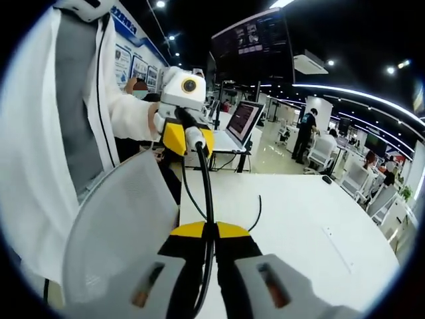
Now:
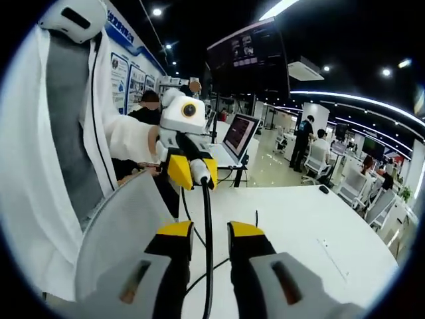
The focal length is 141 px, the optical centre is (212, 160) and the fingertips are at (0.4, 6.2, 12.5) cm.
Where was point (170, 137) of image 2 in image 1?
[169, 111]
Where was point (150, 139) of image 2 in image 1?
[150, 115]
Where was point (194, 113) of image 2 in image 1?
[195, 89]
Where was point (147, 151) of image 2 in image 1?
[146, 128]
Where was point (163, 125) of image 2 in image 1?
[162, 100]
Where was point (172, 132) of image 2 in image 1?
[172, 106]
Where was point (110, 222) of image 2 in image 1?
[109, 198]
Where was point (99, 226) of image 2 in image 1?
[97, 200]
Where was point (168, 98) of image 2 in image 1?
[169, 75]
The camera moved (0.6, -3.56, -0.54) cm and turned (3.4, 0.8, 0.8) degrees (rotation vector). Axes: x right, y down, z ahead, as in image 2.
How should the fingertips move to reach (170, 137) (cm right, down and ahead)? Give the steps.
In image 1: (169, 111)
Lens distortion: too large to triangulate
Depth ~ 21.5 cm
Right of the camera ~ -6.7 cm
Down from the camera ~ -3.7 cm
From the fingertips = (right, down, depth) - fingertips = (-6.7, -3.7, 21.5) - (0.4, 6.2, 12.5) = (-7.1, -9.9, 9.0) cm
Would the fingertips close on that exact spot? no
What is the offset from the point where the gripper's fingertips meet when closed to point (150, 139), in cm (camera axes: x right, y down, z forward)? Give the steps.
In image 1: (150, 115)
Lens distortion: too large to triangulate
Depth ~ 28.2 cm
Right of the camera ~ -13.5 cm
Down from the camera ~ -4.7 cm
From the fingertips = (right, down, depth) - fingertips = (-13.5, -4.7, 28.2) - (0.4, 6.2, 12.5) = (-13.9, -10.9, 15.7) cm
Would the fingertips close on that exact spot? no
